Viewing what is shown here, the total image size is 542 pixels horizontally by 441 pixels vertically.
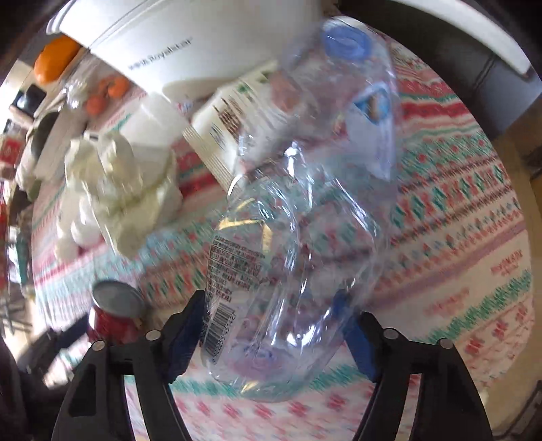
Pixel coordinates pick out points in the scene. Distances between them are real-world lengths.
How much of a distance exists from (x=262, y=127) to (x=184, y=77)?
0.217ft

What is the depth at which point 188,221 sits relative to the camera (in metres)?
0.139

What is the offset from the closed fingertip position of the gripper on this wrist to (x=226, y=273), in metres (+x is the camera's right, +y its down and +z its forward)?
(-0.020, -0.022, -0.043)

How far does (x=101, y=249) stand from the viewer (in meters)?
0.162

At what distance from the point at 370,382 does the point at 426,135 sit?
17.1cm

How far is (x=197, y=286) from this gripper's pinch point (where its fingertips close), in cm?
5.2

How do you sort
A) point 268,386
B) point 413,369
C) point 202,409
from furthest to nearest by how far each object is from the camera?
1. point 202,409
2. point 268,386
3. point 413,369

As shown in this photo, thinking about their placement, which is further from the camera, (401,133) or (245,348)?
(401,133)

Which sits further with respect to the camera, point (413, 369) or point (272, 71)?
point (272, 71)

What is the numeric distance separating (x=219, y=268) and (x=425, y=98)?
18.8 cm

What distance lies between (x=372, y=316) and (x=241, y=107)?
131 mm

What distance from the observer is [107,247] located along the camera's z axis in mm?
160

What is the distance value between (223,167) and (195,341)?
9.4cm

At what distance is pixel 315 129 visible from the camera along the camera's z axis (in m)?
0.098

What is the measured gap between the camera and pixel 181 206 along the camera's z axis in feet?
0.462

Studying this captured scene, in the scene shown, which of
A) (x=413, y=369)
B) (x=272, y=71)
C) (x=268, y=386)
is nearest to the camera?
(x=413, y=369)

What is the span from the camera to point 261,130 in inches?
3.94

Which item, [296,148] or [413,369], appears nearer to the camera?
[413,369]

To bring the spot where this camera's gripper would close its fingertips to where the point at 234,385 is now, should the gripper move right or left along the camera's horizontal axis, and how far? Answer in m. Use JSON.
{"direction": "left", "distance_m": 0.019}

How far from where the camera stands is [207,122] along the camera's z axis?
11.0 centimetres

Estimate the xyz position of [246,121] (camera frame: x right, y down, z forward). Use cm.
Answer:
(-1.4, -6.5, 10.3)

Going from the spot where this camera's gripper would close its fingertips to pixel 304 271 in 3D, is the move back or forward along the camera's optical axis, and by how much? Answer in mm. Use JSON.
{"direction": "back", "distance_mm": 49}

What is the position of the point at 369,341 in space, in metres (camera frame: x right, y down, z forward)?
(0.038, 0.041, 0.068)

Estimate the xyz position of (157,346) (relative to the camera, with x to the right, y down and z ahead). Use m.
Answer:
(-0.045, 0.042, 0.064)

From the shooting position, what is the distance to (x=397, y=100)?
0.353 ft

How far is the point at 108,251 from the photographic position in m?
0.159

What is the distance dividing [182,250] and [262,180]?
83 millimetres
